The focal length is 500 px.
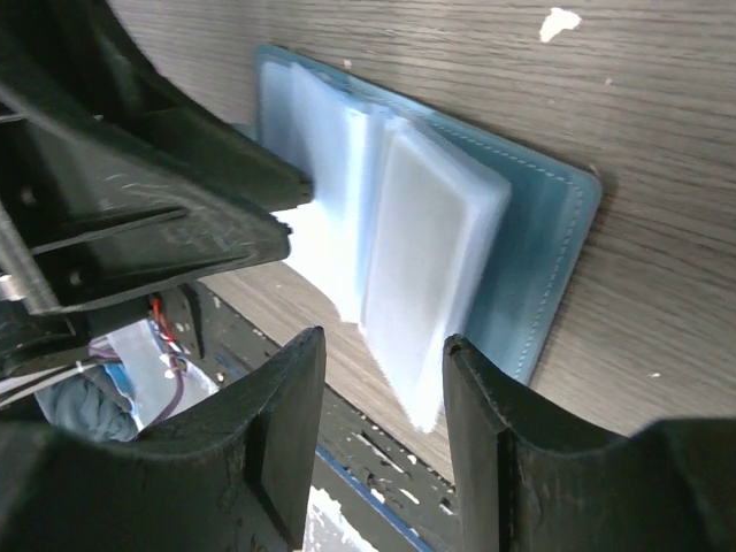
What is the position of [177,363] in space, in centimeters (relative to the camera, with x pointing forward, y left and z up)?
(49.5, 18.6, -8.7)

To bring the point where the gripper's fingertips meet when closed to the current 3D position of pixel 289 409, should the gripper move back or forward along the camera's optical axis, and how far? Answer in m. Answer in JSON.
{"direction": "back", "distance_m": 0.052}

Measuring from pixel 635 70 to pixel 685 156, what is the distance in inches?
0.90

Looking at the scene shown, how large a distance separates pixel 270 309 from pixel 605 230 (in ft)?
0.71

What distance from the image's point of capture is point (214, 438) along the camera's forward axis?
0.07 meters

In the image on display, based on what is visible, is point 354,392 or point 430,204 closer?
point 430,204

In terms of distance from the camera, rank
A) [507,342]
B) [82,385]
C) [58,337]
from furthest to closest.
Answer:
[82,385], [58,337], [507,342]

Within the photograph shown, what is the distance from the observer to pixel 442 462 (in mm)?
226

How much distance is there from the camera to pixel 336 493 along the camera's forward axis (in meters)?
0.32

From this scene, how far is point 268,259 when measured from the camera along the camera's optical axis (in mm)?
175

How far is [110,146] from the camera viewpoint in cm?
15.3

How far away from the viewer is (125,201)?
0.16 meters

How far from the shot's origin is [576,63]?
0.12 metres

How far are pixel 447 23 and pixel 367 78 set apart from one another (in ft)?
0.13

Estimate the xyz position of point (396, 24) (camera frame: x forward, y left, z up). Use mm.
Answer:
(158, -9, 80)

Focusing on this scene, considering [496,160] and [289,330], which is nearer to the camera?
[496,160]

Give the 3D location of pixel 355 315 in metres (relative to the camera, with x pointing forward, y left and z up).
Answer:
(0.222, 0.005, -0.018)

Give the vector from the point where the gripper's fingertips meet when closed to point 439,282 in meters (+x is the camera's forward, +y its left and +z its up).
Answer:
(0.009, -0.019, 0.018)

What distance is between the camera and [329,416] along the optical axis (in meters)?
0.30

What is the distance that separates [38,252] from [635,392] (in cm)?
18.5

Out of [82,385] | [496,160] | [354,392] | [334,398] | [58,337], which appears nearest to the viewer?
[496,160]

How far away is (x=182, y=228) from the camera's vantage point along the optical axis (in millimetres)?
169

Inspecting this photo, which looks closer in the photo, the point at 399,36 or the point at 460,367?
the point at 460,367

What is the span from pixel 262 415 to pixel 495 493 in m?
0.04

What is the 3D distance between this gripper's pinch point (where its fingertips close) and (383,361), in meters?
0.06

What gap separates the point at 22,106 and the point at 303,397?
11.1 cm

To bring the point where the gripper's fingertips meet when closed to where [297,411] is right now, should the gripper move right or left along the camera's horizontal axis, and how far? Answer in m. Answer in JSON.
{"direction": "left", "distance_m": 0.019}
